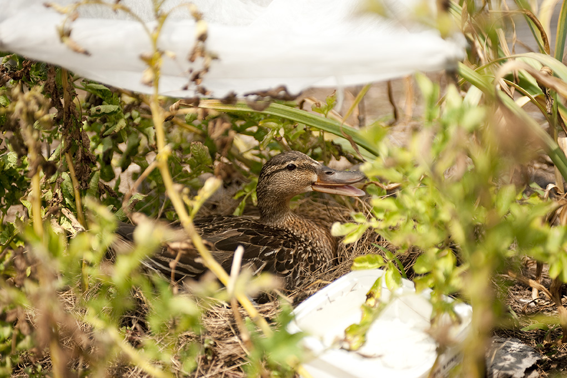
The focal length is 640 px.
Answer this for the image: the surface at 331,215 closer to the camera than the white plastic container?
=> no
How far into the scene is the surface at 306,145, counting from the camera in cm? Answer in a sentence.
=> I'd say 90.7 cm.
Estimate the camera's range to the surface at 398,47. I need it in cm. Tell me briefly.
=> Estimated at 49.7 cm.
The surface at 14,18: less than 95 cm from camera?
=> yes
